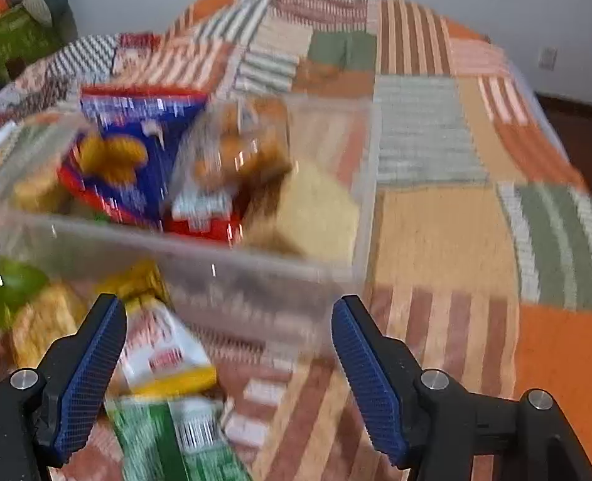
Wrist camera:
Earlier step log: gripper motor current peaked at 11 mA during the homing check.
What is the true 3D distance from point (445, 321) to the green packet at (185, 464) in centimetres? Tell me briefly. A straight line from point (445, 321) to the green packet at (185, 464) would be 15.4 cm long.
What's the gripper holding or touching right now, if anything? Nothing clearly held; fingers are open
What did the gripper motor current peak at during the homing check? 11 mA
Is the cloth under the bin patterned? Yes, striped patchwork
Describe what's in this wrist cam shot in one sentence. Two dark gripper fingers are in front of a clear plastic bin of snack packets and other items, with more packets lying outside it on a patchwork cloth.
